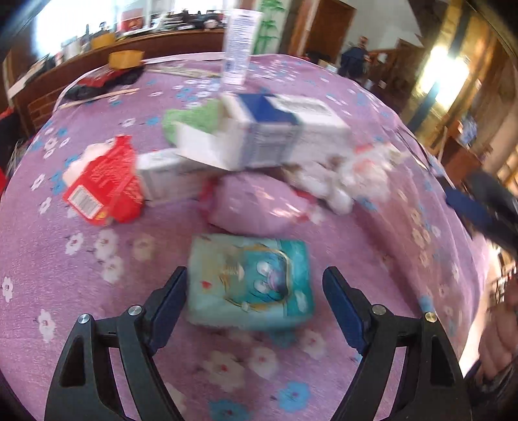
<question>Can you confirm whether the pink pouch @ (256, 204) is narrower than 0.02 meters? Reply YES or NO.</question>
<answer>NO</answer>
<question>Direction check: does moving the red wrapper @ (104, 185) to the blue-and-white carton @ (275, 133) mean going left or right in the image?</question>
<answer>right</answer>
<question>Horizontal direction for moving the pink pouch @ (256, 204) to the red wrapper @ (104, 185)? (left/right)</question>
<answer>left</answer>
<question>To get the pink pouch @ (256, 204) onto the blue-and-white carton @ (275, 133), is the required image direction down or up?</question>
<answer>up</answer>
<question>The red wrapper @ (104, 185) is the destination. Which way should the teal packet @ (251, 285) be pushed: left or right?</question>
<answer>left</answer>
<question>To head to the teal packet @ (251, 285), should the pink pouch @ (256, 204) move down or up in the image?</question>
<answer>down</answer>
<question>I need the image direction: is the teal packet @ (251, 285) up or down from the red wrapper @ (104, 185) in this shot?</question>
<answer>down</answer>
